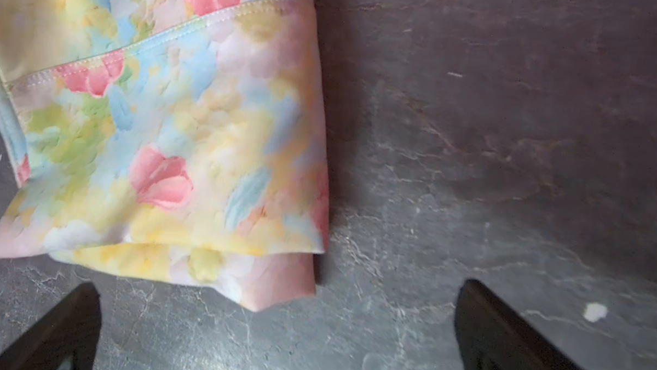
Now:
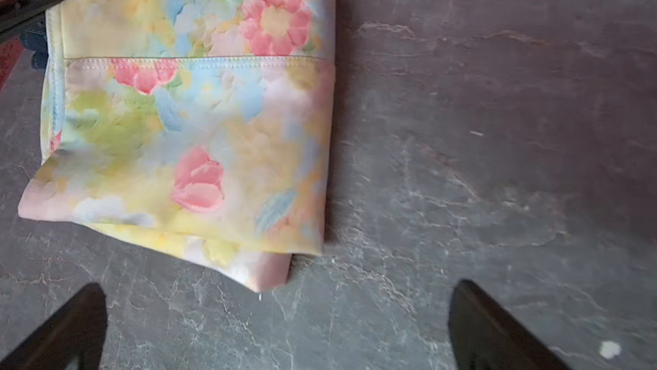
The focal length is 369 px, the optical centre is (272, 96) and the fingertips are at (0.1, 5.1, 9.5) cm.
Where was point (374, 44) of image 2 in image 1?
out of view
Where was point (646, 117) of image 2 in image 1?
[651, 49]
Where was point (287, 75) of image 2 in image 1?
[240, 28]
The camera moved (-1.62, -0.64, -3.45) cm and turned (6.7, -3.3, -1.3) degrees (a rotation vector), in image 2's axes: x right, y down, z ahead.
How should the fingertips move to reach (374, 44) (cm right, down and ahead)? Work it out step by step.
Same point in image 1: out of view, so can't triangulate
Depth by eye ≈ 25.7 cm
Right of the camera ≈ 7.2 cm
Down from the camera ≈ -3.4 cm
From the fingertips = (right, down, depth) - fingertips = (7.2, -3.4, 25.7) - (0.1, 5.1, 9.5) = (7.1, -8.5, 16.2) cm
Between the fingers? no
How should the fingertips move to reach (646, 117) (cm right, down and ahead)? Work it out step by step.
Same point in image 1: (651, 49)
Lens distortion: small
With the camera's turn undone = (651, 49) rotated by (-6.7, 3.3, 1.3) degrees = (695, 100)
Disparity in x = 695 - 646 = 49 px
Pixels from centre = 695 - 272 = 423 px
Depth = (focal length × move right - pixels from centre × move ahead) / disparity = (369 × (-1.62) - 423 × (-3.45)) / 49 = (-597.78 - (-1459.35)) / 49 = 861.57 / 49 = 17.6 cm
Right of the camera = (x - centre x) × depth / focal length = (646 - 272) × 17.6 / 369 = 17.8 cm
Down from the camera = (y - centre y) × depth / focal length = (117 - 96) × 17.6 / 369 = 1.0 cm
From the fingertips = (right, down, depth) - fingertips = (17.8, 1.0, 17.6) - (0.1, 5.1, 9.5) = (17.7, -4.1, 8.1) cm
Between the fingers? no
